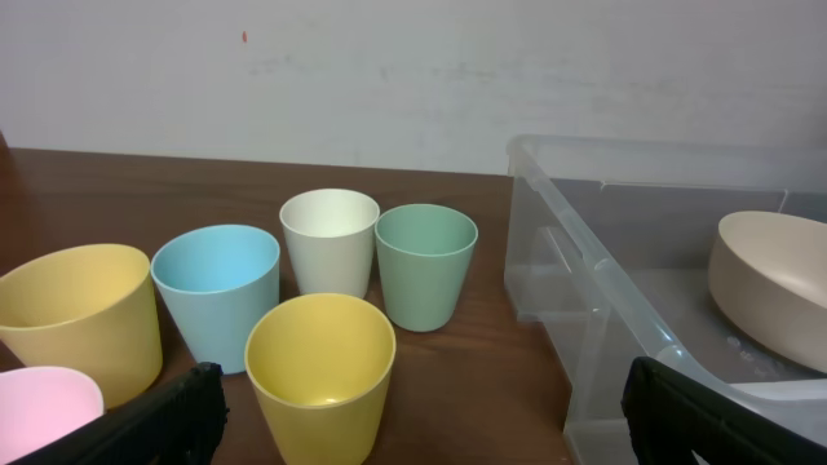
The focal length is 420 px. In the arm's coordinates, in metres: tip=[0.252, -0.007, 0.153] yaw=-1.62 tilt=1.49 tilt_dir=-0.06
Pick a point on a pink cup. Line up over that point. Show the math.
Pink cup: at (49, 394)
Going straight down, the gripper lands: below the picture
Gap right in the picture ~ -0.159 m
Gap up in the picture ~ 0.060 m
Picture right, in the arm's axes = (cos(yaw), sin(yaw)) = (cos(-1.62), sin(-1.62)) = (-0.049, -0.999)
Picture up, in the arm's axes = (-sin(yaw), cos(yaw)) = (0.999, -0.049)
Move = gap right * picture right + gap up * picture up = -0.159 * (-0.049, -0.999) + 0.060 * (0.999, -0.049) = (0.068, 0.156) m
Goal = tip + move = (0.252, -0.007) + (0.068, 0.156) = (0.320, 0.149) m
Length of the move = sqrt(0.068**2 + 0.156**2) = 0.170 m
Lined up to begin with (within 0.02 m)? 0.170 >= 0.02, so no
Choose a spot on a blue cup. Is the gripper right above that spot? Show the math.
Blue cup: at (216, 264)
Going straight down, the gripper lands: below the picture
Gap right in the picture ~ -0.134 m
Gap up in the picture ~ 0.183 m
Picture right, in the arm's axes = (cos(yaw), sin(yaw)) = (cos(-1.62), sin(-1.62)) = (-0.049, -0.999)
Picture up, in the arm's axes = (-sin(yaw), cos(yaw)) = (0.999, -0.049)
Move = gap right * picture right + gap up * picture up = -0.134 * (-0.049, -0.999) + 0.183 * (0.999, -0.049) = (0.189, 0.125) m
Goal = tip + move = (0.252, -0.007) + (0.189, 0.125) = (0.441, 0.118) m
Length of the move = sqrt(0.189**2 + 0.125**2) = 0.227 m
Lined up (within 0.02 m)? 0.227 >= 0.02, so no
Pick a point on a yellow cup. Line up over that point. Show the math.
Yellow cup: at (319, 353)
Going straight down, the gripper lands: below the picture
Gap right in the picture ~ -0.048 m
Gap up in the picture ~ 0.119 m
Picture right, in the arm's axes = (cos(yaw), sin(yaw)) = (cos(-1.62), sin(-1.62)) = (-0.049, -0.999)
Picture up, in the arm's axes = (-sin(yaw), cos(yaw)) = (0.999, -0.049)
Move = gap right * picture right + gap up * picture up = -0.048 * (-0.049, -0.999) + 0.119 * (0.999, -0.049) = (0.121, 0.042) m
Goal = tip + move = (0.252, -0.007) + (0.121, 0.042) = (0.373, 0.035) m
Length of the move = sqrt(0.121**2 + 0.042**2) = 0.128 m
Lined up to begin with (within 0.02 m)? 0.128 >= 0.02, so no
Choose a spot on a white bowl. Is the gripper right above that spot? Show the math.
White bowl: at (788, 311)
Going straight down, the gripper lands: below the picture
Gap right in the picture ~ 0.271 m
Gap up in the picture ~ 0.157 m
Picture right, in the arm's axes = (cos(yaw), sin(yaw)) = (cos(-1.62), sin(-1.62)) = (-0.049, -0.999)
Picture up, in the arm's axes = (-sin(yaw), cos(yaw)) = (0.999, -0.049)
Move = gap right * picture right + gap up * picture up = 0.271 * (-0.049, -0.999) + 0.157 * (0.999, -0.049) = (0.144, -0.278) m
Goal = tip + move = (0.252, -0.007) + (0.144, -0.278) = (0.396, -0.285) m
Length of the move = sqrt(0.144**2 + (-0.278)**2) = 0.313 m
Lined up (within 0.02 m)? 0.313 >= 0.02, so no
